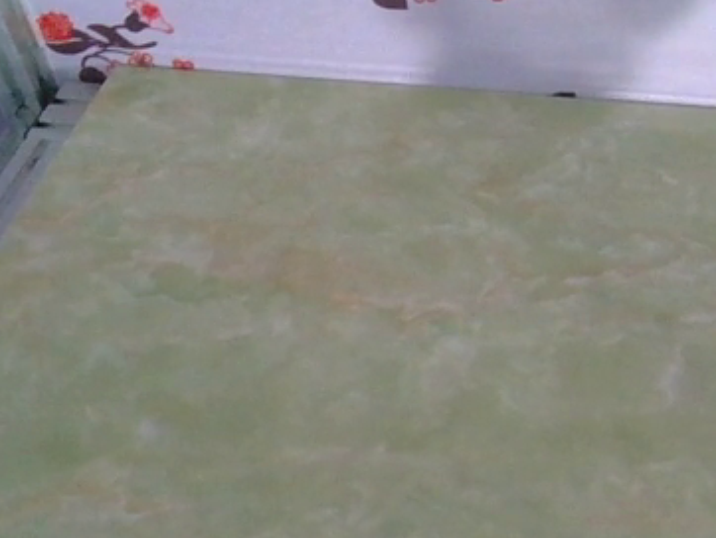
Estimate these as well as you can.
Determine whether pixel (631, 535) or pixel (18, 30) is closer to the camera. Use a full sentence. Measured from the camera, the closer of pixel (631, 535) and pixel (18, 30) is pixel (631, 535).
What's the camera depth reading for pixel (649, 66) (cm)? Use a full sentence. The estimated depth of pixel (649, 66) from the camera is 54.3 cm.
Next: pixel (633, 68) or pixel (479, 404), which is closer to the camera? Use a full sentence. Between pixel (633, 68) and pixel (479, 404), the one closer to the camera is pixel (479, 404).
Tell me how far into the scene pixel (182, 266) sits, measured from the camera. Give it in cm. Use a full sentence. Judging by eye, pixel (182, 266) is 47.1 cm from the camera.
